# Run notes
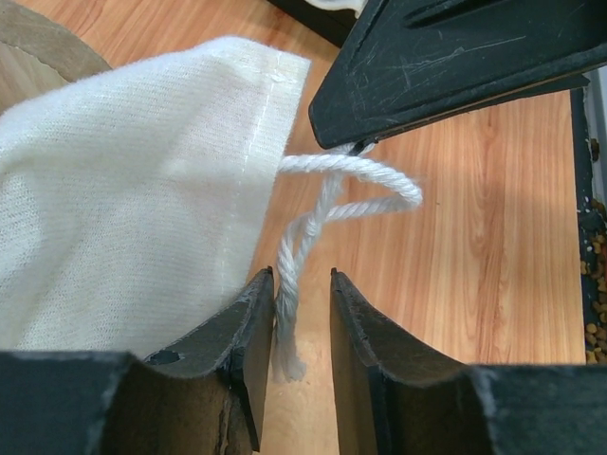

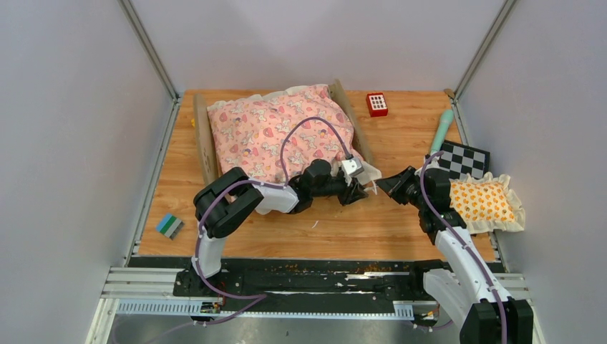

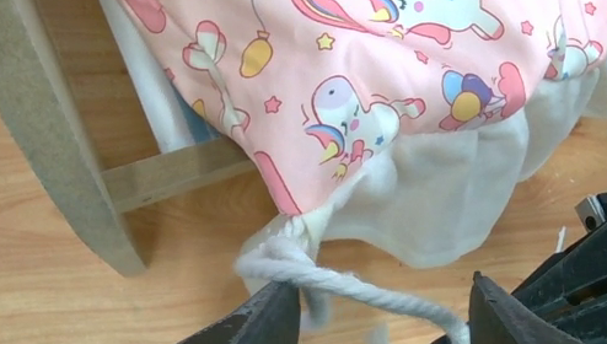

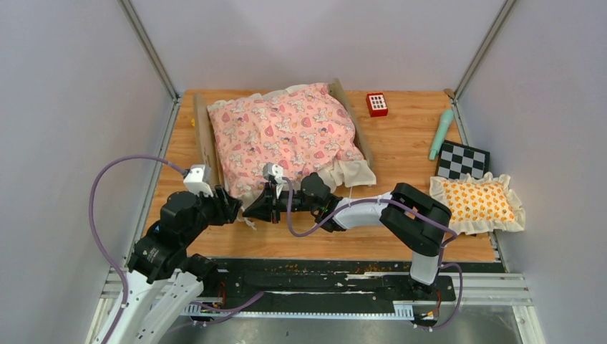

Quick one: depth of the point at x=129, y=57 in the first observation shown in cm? 28.0
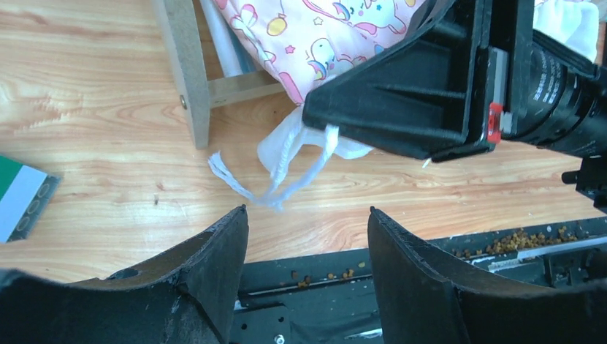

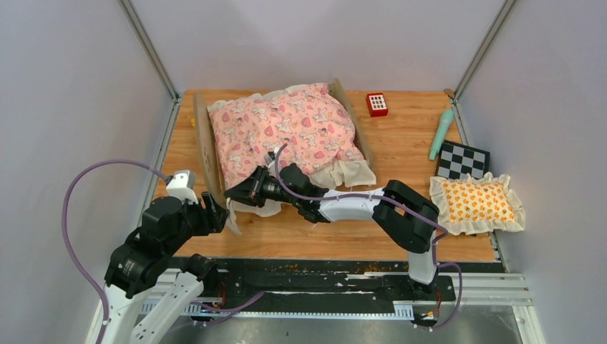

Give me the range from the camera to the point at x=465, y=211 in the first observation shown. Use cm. 27.5
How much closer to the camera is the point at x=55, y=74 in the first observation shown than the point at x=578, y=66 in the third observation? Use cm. 14.8
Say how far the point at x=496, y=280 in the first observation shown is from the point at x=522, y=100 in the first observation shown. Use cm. 17.2
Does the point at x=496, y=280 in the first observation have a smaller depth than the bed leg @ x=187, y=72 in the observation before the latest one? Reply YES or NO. NO
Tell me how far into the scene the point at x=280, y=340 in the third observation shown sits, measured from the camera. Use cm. 12.3
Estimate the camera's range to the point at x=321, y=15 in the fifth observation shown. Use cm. 23.2
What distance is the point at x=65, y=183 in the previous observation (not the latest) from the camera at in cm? 30.5
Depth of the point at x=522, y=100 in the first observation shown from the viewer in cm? 33.7
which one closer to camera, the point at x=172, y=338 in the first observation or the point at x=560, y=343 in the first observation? point at x=172, y=338 in the first observation
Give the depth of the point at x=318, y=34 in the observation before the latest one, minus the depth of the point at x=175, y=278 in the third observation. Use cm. -8.9
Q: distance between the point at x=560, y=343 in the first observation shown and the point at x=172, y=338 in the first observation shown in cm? 23.8
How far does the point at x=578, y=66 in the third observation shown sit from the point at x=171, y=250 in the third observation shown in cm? 24.3
